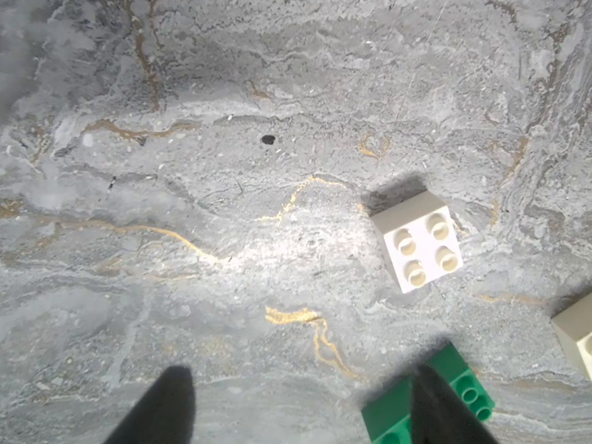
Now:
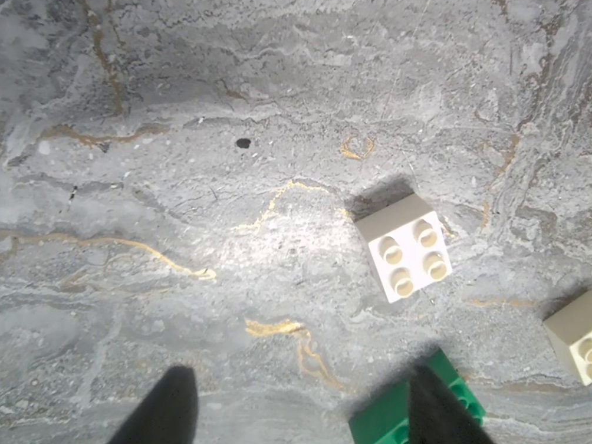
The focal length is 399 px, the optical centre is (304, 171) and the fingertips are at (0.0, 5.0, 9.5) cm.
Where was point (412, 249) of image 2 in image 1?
[425, 241]
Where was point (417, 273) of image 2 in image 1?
[430, 265]
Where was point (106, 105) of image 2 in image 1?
[144, 102]
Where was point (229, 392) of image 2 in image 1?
[248, 378]
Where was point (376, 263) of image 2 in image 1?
[391, 255]
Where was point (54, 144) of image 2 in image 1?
[97, 137]
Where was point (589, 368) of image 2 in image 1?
out of view
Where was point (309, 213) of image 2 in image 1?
[328, 206]
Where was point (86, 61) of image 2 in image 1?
[128, 61]
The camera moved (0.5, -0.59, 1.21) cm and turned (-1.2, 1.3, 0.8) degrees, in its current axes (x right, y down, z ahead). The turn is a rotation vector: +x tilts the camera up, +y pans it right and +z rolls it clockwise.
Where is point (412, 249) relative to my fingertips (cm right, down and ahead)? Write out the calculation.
Same point in image 1: (425, 241)
Lens distortion: small
With the camera's turn undone = (425, 241) rotated by (1.2, -1.3, -0.8) degrees = (416, 230)
Parallax in y = 230 − 249 = -19 px
Pixels from centre = 230 − 171 = 59 px
Depth = (focal length × move down − pixels from centre × move ahead) ÷ parallax = (399 × (-0.59) − 59 × 1.21) ÷ (-19) = (-235.41 − 71.39) ÷ (-19) = -306.8 ÷ (-19) = 16.1 cm
Right of the camera ≈ 4.4 cm
Down from the camera ≈ 2.9 cm
Offset = (right, down, depth) − fingertips = (4.4, 2.9, 16.1) − (0.0, 5.0, 9.5) = (4.4, -2.1, 6.6) cm
Between the fingers? no
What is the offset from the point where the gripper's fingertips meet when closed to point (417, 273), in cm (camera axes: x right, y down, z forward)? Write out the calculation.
Same point in image 1: (430, 265)
Lens distortion: small
With the camera's turn undone = (430, 265) rotated by (1.2, -1.3, -0.8) degrees = (421, 254)
Parallax in y = 254 − 273 = -19 px
Pixels from centre = 254 − 171 = 83 px
Depth = (focal length × move down − pixels from centre × move ahead) ÷ parallax = (399 × (-0.59) − 83 × 1.21) ÷ (-19) = (-235.41 − 100.43) ÷ (-19) = -335.84 ÷ (-19) = 17.7 cm
Right of the camera ≈ 5.0 cm
Down from the camera ≈ 4.2 cm
Offset = (right, down, depth) − fingertips = (5.0, 4.2, 17.7) − (0.0, 5.0, 9.5) = (5.0, -0.8, 8.2) cm
Between the fingers? no
